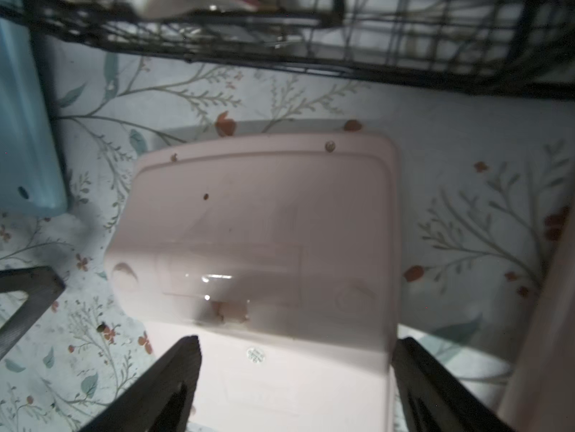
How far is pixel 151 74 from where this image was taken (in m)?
0.123

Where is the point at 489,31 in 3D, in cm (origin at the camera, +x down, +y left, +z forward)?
(-5.5, -6.5, 7.3)

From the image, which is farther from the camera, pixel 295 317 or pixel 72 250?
pixel 72 250

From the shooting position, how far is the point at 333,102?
96 mm

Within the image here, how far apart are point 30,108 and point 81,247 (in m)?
0.081

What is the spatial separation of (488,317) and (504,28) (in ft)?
0.312

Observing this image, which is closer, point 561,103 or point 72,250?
point 561,103

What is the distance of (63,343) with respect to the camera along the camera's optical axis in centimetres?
19.9

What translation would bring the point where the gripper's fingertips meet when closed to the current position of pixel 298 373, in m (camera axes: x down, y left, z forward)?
(0.014, 0.001, 0.008)

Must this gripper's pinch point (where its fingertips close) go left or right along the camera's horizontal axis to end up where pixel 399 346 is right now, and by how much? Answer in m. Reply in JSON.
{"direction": "right", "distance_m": 0.036}

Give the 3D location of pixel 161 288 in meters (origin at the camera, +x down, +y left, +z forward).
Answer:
(0.028, 0.051, 0.103)

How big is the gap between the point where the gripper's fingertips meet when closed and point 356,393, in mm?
30

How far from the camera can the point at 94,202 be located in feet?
0.512

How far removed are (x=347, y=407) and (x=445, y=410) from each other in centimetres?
5.2

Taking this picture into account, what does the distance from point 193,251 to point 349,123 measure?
7.8cm

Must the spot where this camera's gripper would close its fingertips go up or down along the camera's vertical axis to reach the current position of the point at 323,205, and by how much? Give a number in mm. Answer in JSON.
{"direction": "up", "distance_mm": 53}

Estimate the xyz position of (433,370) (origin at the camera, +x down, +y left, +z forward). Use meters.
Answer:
(0.043, -0.044, 0.071)

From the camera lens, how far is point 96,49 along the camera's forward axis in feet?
0.432

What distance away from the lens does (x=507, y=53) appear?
0.237 feet

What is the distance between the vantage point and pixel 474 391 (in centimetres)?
10.0

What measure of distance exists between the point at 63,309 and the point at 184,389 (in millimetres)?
167

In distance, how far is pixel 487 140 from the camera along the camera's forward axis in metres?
0.081

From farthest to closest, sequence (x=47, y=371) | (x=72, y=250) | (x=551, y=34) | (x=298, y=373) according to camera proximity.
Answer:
(x=47, y=371), (x=72, y=250), (x=298, y=373), (x=551, y=34)

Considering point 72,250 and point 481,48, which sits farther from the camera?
point 72,250

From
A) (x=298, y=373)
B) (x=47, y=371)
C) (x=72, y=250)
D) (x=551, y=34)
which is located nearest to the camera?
(x=551, y=34)

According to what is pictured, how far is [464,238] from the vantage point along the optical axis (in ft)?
0.294

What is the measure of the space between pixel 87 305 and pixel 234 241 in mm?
153
